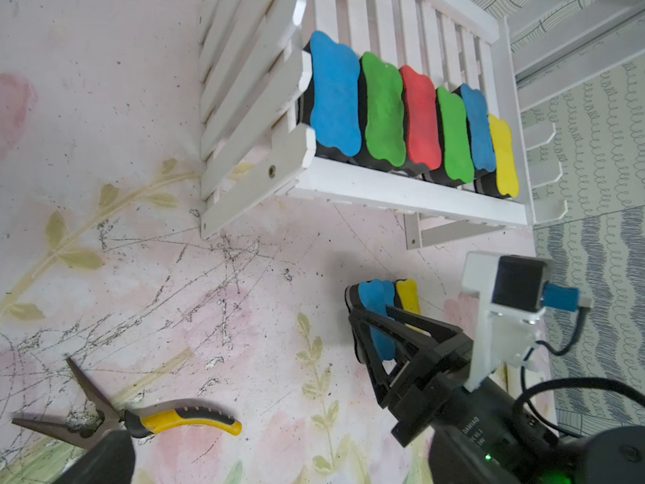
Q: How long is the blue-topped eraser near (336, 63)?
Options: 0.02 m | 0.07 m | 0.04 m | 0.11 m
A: 0.07 m
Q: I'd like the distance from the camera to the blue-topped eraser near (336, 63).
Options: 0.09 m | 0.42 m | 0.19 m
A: 0.19 m
